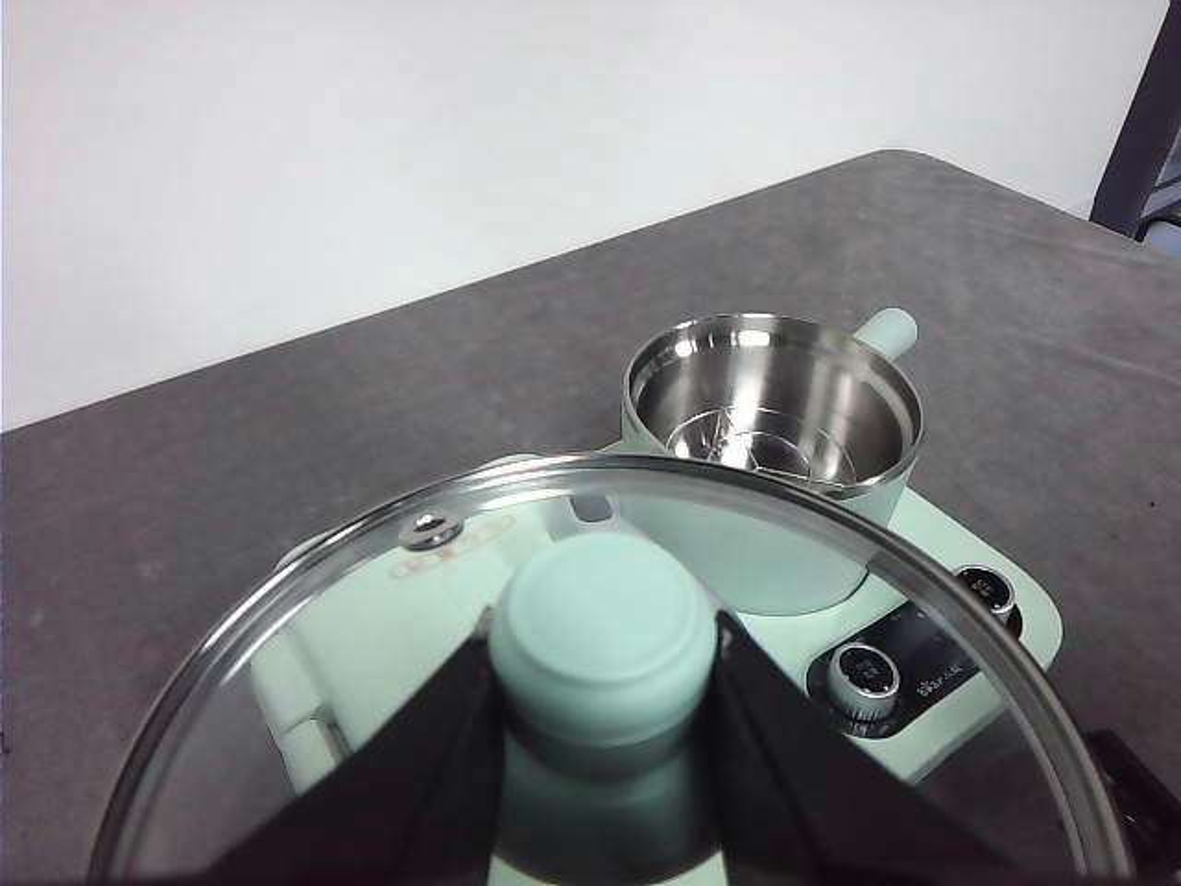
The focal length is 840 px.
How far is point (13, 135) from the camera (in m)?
0.54
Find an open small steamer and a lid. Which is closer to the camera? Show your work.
Open small steamer: at (777, 416), depth ~ 51.3 cm
Lid: at (368, 608), depth ~ 17.5 cm
Depths: 17.5 < 51.3
Answer: lid
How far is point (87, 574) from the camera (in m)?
0.53
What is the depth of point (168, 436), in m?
0.63
